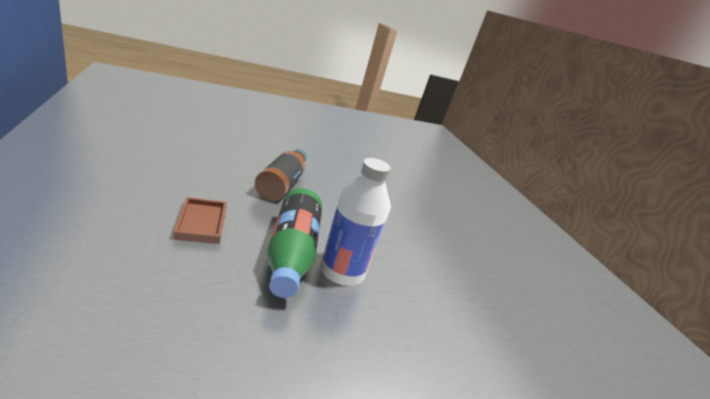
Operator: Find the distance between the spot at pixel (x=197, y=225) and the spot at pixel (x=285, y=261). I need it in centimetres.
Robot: 14.8
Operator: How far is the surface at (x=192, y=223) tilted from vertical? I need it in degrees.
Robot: 90
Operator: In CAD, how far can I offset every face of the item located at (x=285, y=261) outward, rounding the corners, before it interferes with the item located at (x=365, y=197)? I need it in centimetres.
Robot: 1.0
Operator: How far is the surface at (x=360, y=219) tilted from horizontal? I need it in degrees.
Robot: 90
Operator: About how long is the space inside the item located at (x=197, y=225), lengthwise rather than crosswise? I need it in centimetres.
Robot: 7.2
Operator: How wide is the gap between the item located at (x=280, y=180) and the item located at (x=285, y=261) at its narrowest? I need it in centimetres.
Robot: 3.3
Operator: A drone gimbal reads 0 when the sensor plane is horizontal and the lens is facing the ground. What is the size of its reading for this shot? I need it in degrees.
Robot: 61
